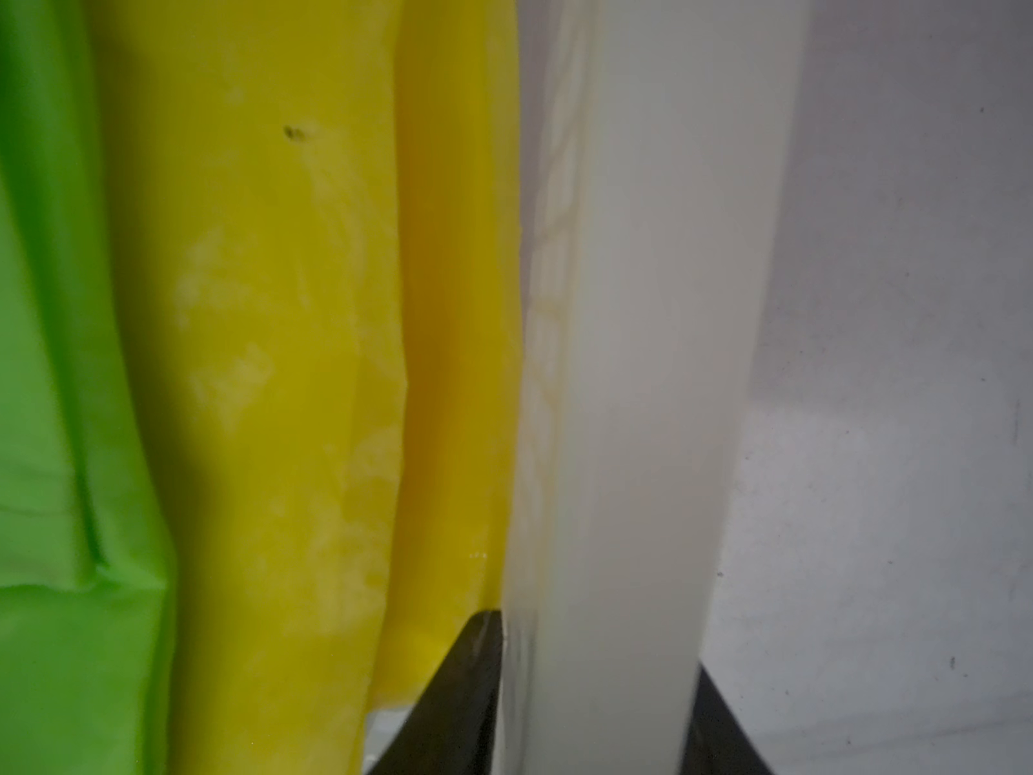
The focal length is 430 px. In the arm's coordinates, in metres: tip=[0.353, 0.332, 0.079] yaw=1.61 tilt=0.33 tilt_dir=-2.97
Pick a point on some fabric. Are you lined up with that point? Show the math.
Fabric: at (70, 553)
Where the gripper would land: (587, 515)
Offset right in the picture ~ -0.121 m
Offset up in the picture ~ 0.013 m, after correcting for the viewing angle (in raw pixels, the point is below the landing spot)
Picture right, in the arm's axes = (cos(yaw), sin(yaw)) = (cos(1.61), sin(1.61)) = (-0.039, 0.999)
Picture up, in the arm's axes = (-sin(yaw), cos(yaw)) = (-0.999, -0.039)
Move = offset right * picture right + offset up * picture up = -0.121 * (-0.039, 0.999) + 0.013 * (-0.999, -0.039) = (-0.008, -0.121) m
New position = tip + move = (0.353, 0.332) + (-0.008, -0.121) = (0.345, 0.211) m
Length of the move = sqrt((-0.008)**2 + (-0.121)**2) = 0.121 m
Lined up (within 0.02 m)? 0.121 >= 0.02, so no
